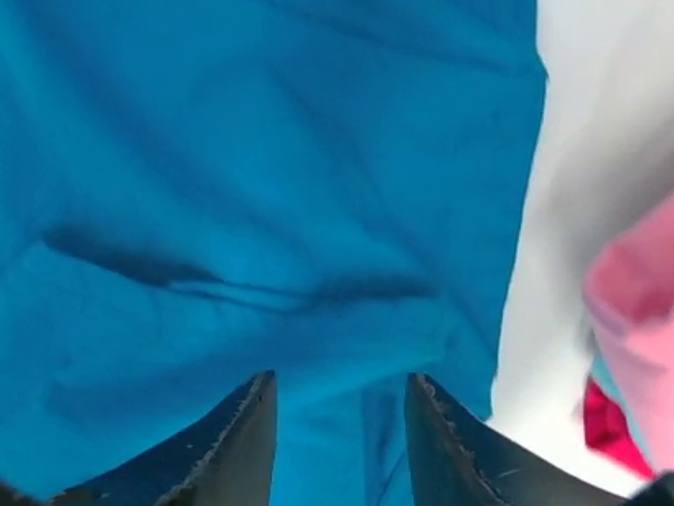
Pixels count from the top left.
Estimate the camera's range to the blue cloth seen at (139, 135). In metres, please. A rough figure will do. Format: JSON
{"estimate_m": 0.21}
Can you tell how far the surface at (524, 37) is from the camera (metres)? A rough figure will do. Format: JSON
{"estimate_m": 0.22}
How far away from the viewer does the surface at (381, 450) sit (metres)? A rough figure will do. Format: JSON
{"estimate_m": 0.27}
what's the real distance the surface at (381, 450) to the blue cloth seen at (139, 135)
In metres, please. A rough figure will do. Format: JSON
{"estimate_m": 0.16}
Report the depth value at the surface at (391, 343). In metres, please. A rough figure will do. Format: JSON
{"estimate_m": 0.25}
